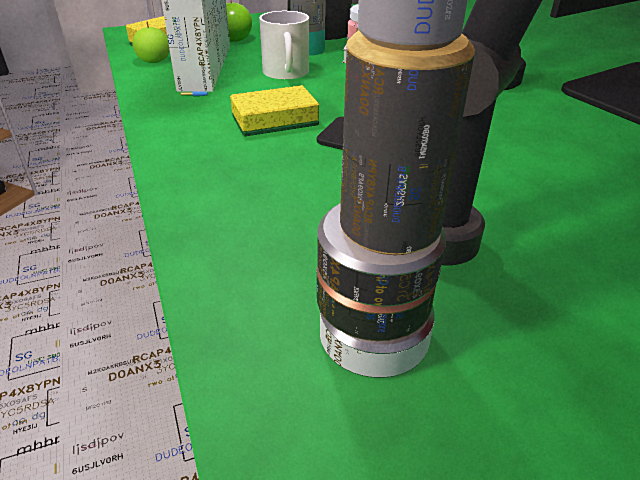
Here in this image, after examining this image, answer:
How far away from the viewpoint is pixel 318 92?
79.1 centimetres

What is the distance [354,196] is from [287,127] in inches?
15.97

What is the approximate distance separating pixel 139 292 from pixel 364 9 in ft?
4.396

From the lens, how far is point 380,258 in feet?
1.047

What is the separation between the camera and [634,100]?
2.468ft

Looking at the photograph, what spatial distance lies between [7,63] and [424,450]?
3.153 m

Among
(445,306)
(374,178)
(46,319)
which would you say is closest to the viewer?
(374,178)

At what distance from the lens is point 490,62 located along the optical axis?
1.177ft

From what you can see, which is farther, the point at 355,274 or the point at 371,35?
the point at 355,274

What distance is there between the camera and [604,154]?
25.37 inches

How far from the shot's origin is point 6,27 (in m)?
2.658

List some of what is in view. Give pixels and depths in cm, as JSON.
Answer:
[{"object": "mug", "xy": [285, 44], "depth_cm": 77.3}, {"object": "can", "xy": [400, 141], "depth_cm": 27.0}]

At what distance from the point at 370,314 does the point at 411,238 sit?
61 mm

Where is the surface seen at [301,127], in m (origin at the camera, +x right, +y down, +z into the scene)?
(-0.025, -0.150, 0.694)

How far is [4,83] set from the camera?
2.653 metres

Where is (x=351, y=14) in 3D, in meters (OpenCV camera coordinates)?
(0.044, -0.316, 0.731)

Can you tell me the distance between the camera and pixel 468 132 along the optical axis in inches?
15.99

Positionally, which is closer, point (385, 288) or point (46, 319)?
point (385, 288)
